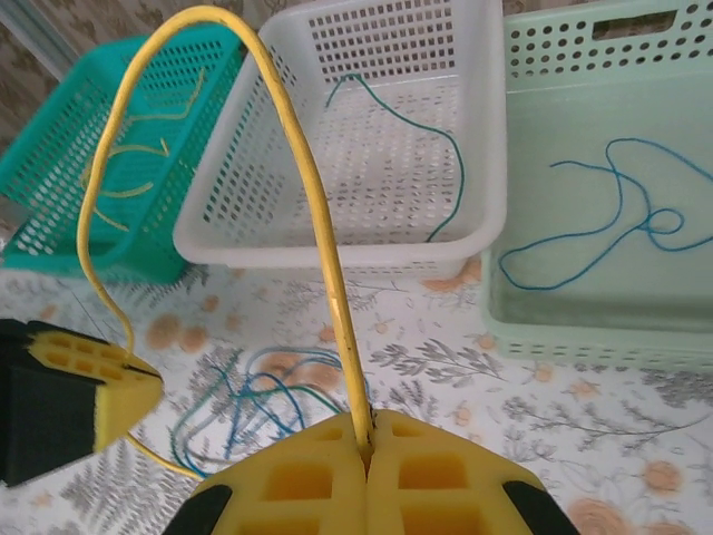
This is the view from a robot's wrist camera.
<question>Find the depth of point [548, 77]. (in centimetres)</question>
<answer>about 45.9 centimetres</answer>
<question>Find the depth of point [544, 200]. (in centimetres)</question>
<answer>about 40.0 centimetres</answer>
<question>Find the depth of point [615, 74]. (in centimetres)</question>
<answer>about 44.1 centimetres</answer>
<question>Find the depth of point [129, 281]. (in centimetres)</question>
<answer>about 48.9 centimetres</answer>
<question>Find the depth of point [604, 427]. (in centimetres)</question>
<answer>about 29.9 centimetres</answer>
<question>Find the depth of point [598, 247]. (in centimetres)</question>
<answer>about 36.4 centimetres</answer>
